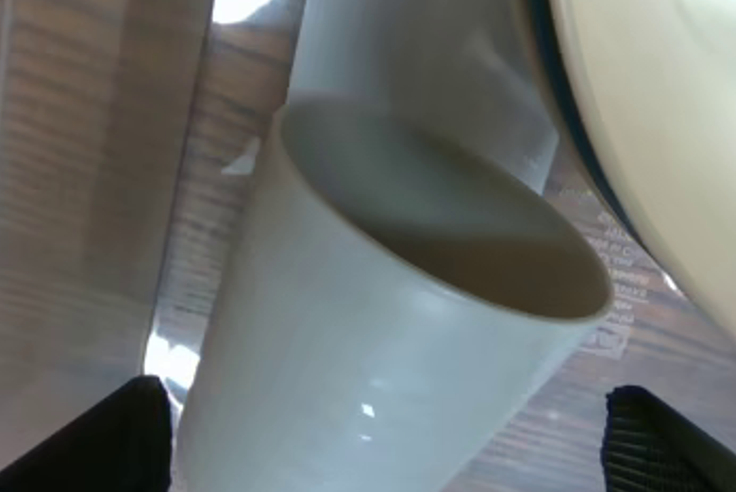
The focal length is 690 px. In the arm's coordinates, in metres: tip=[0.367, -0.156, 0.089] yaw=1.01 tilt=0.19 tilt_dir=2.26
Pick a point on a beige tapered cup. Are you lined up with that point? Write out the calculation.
Beige tapered cup: at (413, 299)
Spot straight below the gripper: (379, 330)
Error right in the picture: about 0.005 m
Error up in the picture: about 0.007 m
Picture right, in the arm's axes = (cos(yaw), sin(yaw)) = (cos(1.01), sin(1.01)) = (0.532, 0.847)
Picture up, in the arm's axes = (-sin(yaw), cos(yaw)) = (-0.847, 0.532)
Move = error right * picture right + error up * picture up = 0.005 * (0.532, 0.847) + 0.007 * (-0.847, 0.532) = (-0.003, 0.008) m
Target = tip + move = (0.367, -0.156) + (-0.003, 0.008) = (0.364, -0.148) m
Length of the move = sqrt((-0.003)^2 + 0.008^2) = 0.009 m
Lined up (within 0.02 m)? 0.009 < 0.02, so yes
